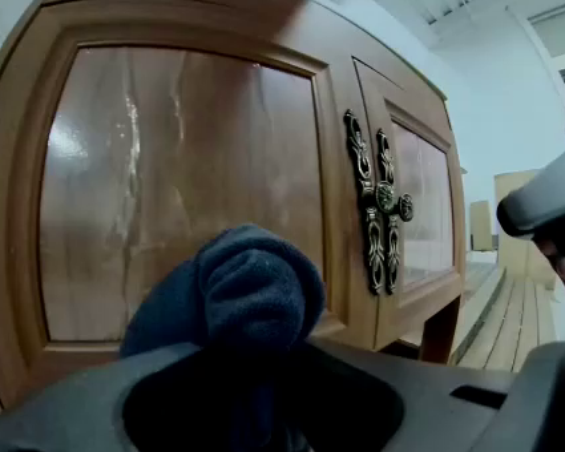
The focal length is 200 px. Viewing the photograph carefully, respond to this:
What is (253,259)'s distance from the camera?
80 mm

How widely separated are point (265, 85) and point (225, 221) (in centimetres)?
10.1

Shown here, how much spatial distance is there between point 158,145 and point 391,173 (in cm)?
18.2

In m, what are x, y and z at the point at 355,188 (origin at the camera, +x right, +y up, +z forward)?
(0.055, 0.028, 0.148)

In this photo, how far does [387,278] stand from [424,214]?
0.120m

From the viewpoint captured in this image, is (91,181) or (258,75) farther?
(258,75)

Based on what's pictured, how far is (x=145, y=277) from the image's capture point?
86 mm

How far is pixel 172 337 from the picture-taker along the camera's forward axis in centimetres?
7.3

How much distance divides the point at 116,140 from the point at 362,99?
19.5 centimetres

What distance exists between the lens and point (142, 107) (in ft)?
0.291

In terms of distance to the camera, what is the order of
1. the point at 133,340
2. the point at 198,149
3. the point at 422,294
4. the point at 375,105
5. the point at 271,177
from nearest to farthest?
the point at 133,340
the point at 198,149
the point at 271,177
the point at 375,105
the point at 422,294

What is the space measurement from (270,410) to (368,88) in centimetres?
26.1

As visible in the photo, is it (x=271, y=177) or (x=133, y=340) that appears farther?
(x=271, y=177)

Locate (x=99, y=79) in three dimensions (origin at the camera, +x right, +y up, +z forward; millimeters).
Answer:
(-104, 90, 75)

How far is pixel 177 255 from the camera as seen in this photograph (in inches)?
3.72

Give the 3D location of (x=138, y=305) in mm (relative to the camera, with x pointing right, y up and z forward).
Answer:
(-72, -40, 82)

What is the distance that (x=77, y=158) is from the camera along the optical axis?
0.071m

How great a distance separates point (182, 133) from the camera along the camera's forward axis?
0.100 m

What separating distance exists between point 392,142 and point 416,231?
0.331ft

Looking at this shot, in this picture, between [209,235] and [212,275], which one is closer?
[212,275]

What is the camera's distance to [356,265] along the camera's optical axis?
144mm

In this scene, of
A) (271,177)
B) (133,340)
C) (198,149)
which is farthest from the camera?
(271,177)

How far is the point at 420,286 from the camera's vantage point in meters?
0.209
